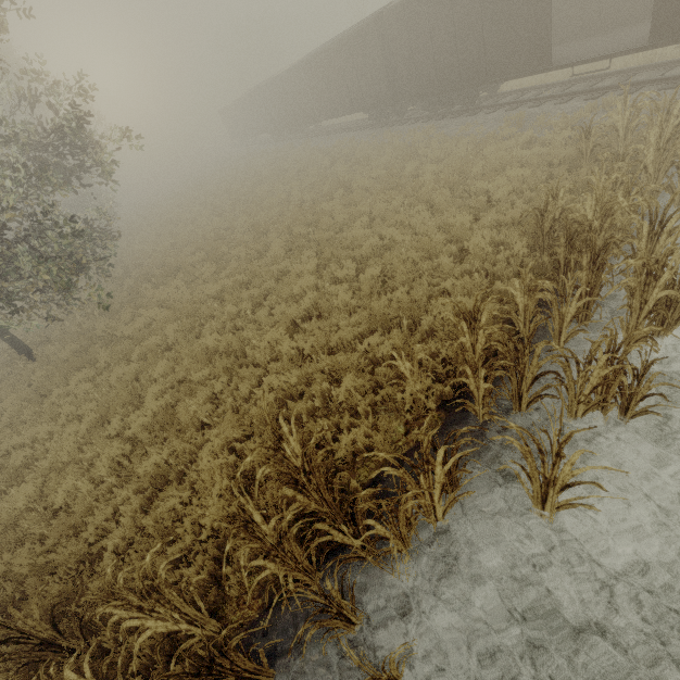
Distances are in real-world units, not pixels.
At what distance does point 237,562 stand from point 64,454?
5.68 metres

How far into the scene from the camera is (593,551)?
370 cm

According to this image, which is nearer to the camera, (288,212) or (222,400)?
(222,400)

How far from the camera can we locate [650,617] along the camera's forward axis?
10.6 ft

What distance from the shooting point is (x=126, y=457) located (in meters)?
6.96

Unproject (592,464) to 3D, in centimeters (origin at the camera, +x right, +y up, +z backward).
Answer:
(310, -152, -428)

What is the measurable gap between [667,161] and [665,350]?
4.21 metres

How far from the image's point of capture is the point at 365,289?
755 centimetres

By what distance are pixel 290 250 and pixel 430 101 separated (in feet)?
37.2

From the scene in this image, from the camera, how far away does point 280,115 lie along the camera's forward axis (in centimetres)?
3076

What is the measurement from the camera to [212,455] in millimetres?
5813

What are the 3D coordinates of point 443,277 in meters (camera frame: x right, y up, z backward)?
(2.31, 1.40, -7.78)

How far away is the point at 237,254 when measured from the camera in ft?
43.0

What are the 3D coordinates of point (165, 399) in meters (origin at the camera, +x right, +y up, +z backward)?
(-3.86, -1.30, -7.66)

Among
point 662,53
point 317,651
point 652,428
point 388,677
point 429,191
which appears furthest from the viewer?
point 662,53

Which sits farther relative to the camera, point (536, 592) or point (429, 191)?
point (429, 191)

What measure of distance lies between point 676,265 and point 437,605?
4910 mm

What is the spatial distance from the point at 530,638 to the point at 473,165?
12.4 m

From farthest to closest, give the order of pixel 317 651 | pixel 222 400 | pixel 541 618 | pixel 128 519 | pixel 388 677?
pixel 222 400 > pixel 128 519 > pixel 317 651 > pixel 541 618 > pixel 388 677

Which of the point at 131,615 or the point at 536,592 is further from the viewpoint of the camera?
the point at 131,615

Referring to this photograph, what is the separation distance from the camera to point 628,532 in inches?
146
